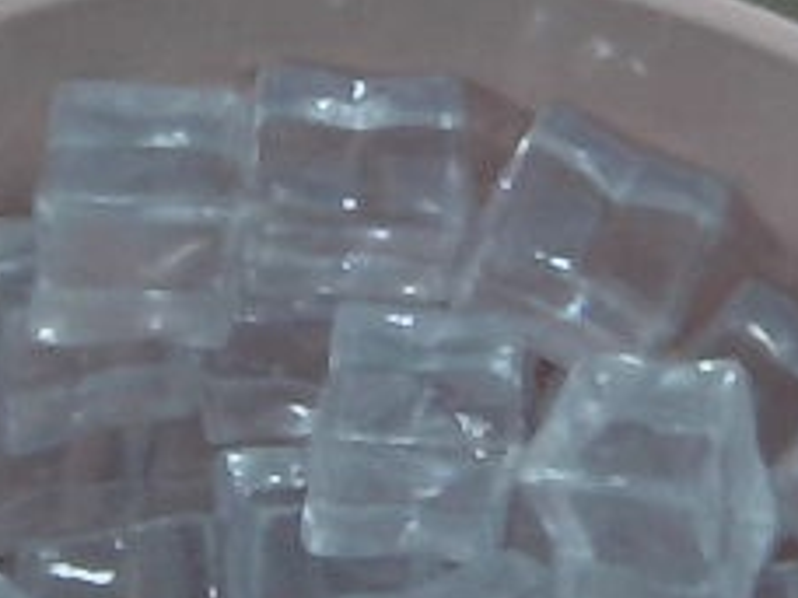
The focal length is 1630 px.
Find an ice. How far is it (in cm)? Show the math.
Position in the image: (645, 484)
Endpoints: (528, 499), (776, 514)
Apparent size = √((776 − 528)² + (514 − 499)²) = 248 px
Real size ≈ 2.7 cm
Distance from the camera = focal length × real size ÷ apparent size = 1630 × 2.7 ÷ 248 = 17.7 cm
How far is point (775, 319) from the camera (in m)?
0.192
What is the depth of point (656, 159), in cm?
19.2
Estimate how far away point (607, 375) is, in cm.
18.2
